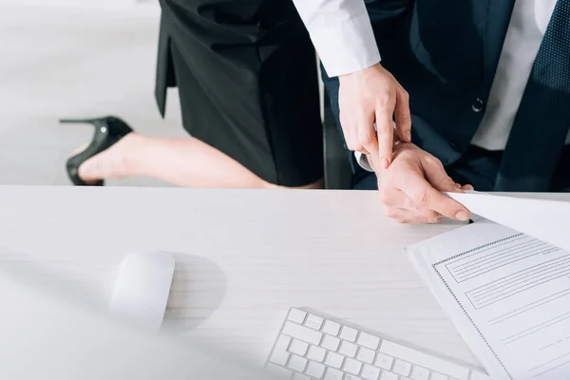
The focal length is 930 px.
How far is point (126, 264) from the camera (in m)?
1.241
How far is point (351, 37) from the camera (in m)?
1.345
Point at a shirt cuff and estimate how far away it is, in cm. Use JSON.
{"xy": [347, 47], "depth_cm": 134.8}
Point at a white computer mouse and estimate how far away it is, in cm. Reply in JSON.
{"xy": [143, 288], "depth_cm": 121.4}
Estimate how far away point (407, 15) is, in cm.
156.5
